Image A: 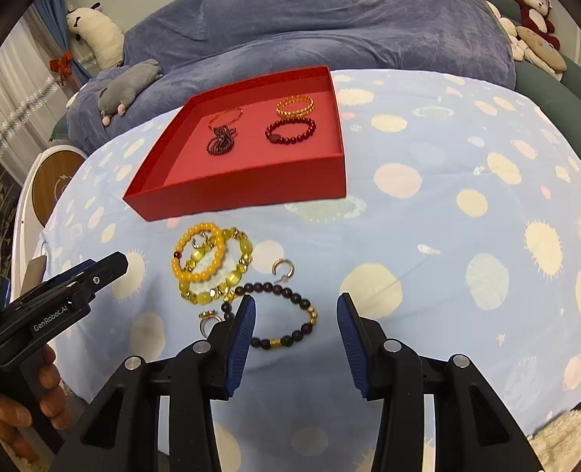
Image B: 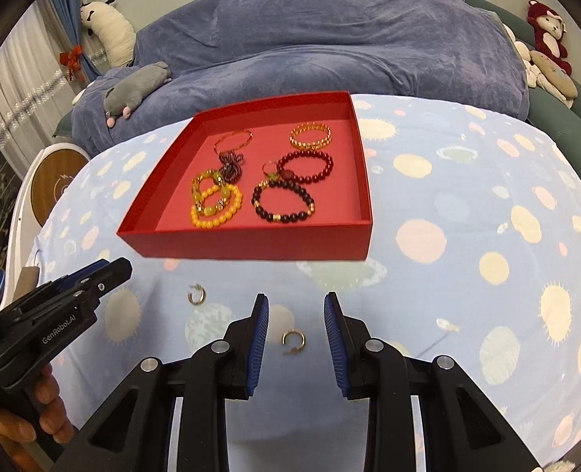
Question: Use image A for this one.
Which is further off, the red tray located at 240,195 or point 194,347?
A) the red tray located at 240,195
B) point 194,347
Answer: A)

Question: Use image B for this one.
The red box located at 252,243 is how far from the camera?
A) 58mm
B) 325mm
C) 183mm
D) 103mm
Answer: C)

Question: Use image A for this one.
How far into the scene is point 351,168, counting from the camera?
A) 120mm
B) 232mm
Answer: B)

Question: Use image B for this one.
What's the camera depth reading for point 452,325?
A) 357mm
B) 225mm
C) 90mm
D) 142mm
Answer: D)

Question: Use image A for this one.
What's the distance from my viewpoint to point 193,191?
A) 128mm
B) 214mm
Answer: B)

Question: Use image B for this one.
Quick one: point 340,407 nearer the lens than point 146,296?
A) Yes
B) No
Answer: A)

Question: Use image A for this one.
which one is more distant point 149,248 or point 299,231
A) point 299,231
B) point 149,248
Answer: B)

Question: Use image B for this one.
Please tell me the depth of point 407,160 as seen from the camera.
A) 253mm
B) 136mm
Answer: A)

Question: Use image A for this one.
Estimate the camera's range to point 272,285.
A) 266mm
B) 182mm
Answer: B)

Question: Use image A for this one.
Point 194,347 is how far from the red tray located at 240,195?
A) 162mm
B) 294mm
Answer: A)

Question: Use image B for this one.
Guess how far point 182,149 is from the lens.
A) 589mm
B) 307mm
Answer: B)

